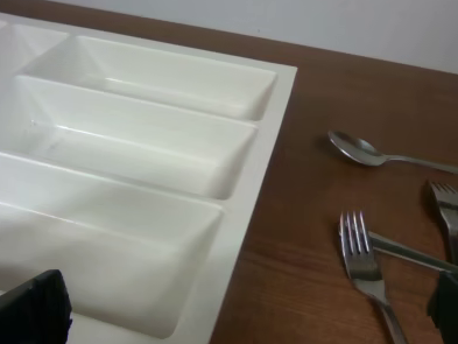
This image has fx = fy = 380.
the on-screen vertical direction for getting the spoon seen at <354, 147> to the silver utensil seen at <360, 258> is down
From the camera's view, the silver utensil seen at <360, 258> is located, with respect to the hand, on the right.
